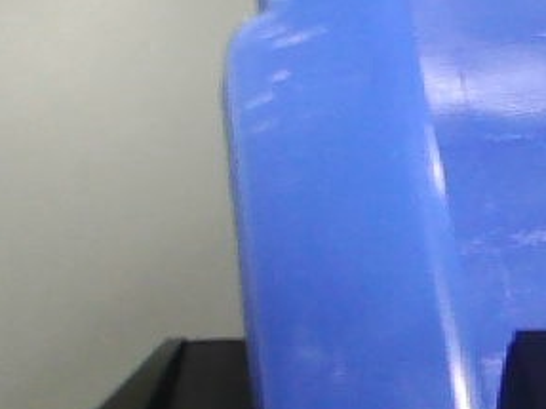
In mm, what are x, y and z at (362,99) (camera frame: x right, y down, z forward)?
(9, -10, 90)

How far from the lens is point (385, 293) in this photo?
85 millimetres

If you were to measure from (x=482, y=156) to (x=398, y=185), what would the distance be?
0.188 metres

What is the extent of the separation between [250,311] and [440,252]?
18 mm

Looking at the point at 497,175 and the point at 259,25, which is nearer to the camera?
the point at 259,25

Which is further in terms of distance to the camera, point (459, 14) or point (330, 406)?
point (459, 14)

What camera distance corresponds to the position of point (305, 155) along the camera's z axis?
8.9 cm

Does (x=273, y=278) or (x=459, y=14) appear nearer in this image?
(x=273, y=278)

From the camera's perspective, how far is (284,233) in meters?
0.087

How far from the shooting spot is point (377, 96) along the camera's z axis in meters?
0.090

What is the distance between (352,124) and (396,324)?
0.064 ft

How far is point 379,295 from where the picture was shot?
8.5 cm

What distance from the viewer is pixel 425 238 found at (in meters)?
0.087

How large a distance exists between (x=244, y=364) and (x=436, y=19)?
8.03 inches

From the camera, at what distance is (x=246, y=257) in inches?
3.45

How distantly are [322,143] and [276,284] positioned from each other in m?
0.014

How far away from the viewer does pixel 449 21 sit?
0.280 metres

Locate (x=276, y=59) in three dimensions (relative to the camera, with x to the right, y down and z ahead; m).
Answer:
(0.000, -0.014, 0.091)

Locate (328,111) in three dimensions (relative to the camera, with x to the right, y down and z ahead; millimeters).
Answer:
(5, -9, 90)

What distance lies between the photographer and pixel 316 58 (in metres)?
0.091
